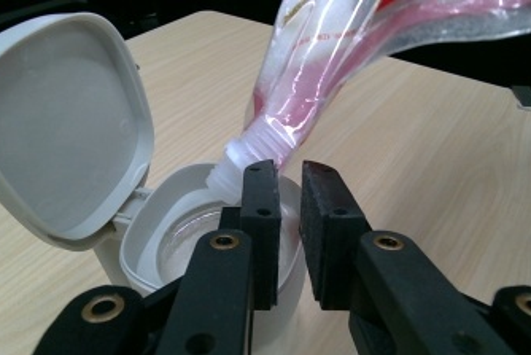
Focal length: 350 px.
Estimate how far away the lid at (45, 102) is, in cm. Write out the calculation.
True size ≈ 7.5 cm
Opposite edges: (4, 32), (113, 215)
Size in pixels = √((113 - 4)² + (215 - 32)²) = 213 px
Distance from the camera = focal length · true size / size in pixels = 350 · 7.5 / 213 = 12.3 cm
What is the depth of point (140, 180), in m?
0.164
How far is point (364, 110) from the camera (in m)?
0.390
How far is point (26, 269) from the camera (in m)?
0.251
